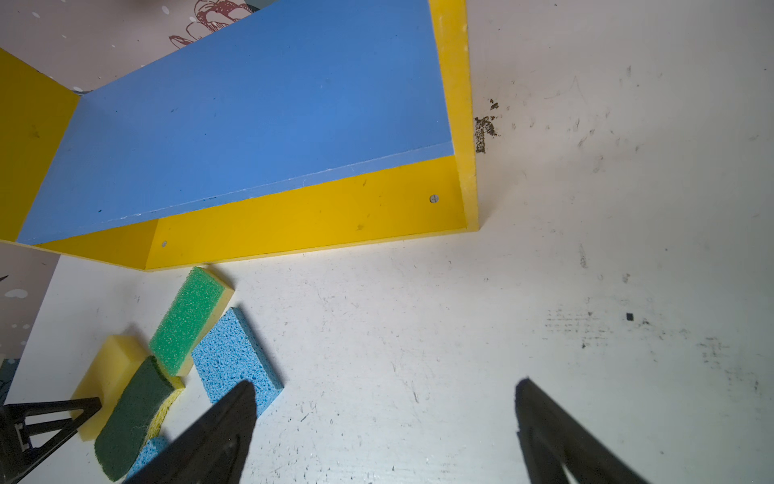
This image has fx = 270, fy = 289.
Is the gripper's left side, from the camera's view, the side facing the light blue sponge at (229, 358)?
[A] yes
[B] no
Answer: [A]
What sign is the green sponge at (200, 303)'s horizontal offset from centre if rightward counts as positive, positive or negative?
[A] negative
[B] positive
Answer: [A]
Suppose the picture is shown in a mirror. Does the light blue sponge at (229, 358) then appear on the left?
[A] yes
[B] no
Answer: [B]
